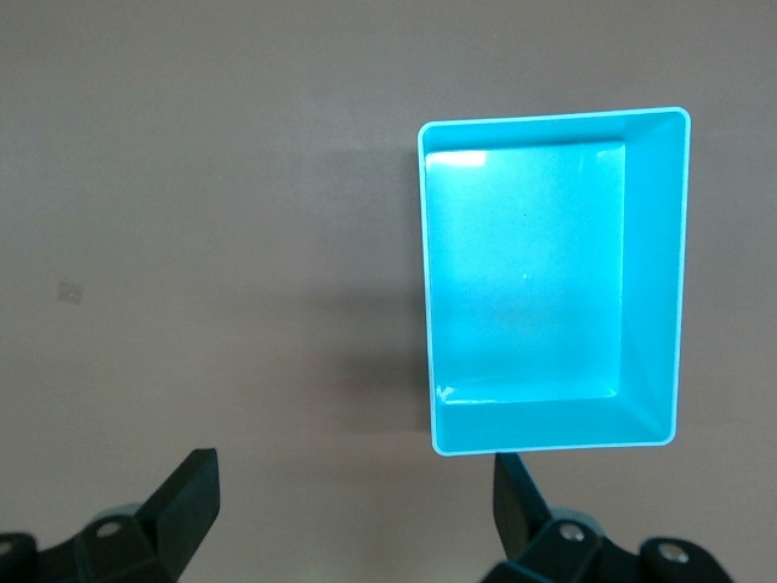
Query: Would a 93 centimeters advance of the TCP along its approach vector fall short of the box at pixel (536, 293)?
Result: No
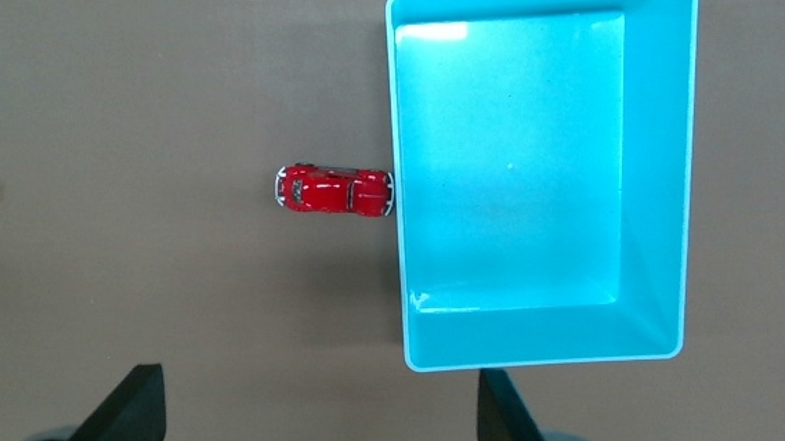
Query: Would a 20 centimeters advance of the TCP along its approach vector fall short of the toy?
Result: Yes
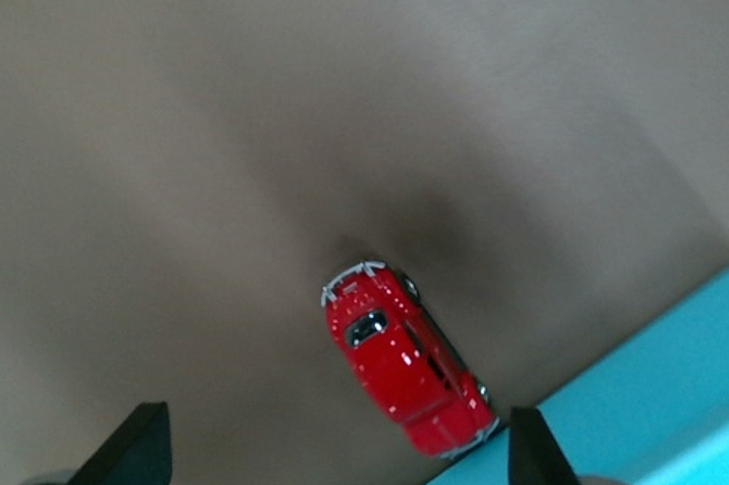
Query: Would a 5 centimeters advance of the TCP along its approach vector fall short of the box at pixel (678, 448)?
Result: No
